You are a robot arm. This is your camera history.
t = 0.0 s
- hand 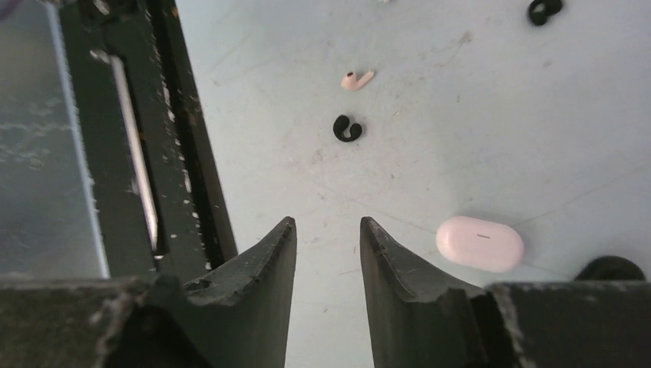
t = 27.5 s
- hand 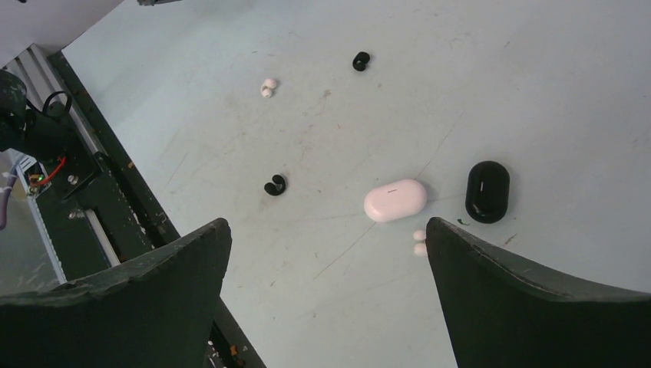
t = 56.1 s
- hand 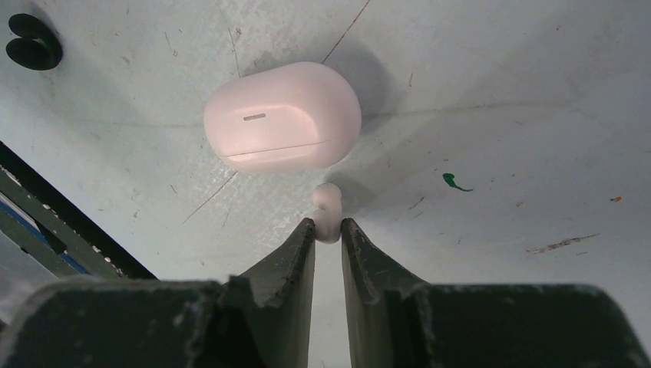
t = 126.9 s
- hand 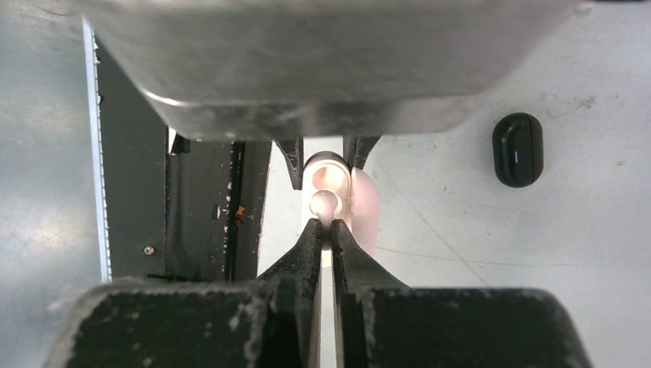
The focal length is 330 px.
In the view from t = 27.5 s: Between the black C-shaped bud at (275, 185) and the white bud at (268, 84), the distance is 15.2 cm.
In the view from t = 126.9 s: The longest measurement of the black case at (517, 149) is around 6.5 cm.
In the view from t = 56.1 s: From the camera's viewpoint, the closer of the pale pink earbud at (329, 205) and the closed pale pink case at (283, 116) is the closed pale pink case.
